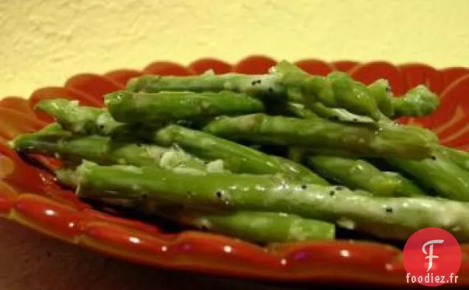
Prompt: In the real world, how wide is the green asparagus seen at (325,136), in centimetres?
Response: 1.0

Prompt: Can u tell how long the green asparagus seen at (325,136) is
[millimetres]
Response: 83

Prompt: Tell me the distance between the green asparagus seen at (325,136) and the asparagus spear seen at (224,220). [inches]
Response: 2.0

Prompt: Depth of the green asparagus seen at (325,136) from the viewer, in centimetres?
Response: 45.4

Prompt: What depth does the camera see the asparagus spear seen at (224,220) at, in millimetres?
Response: 436

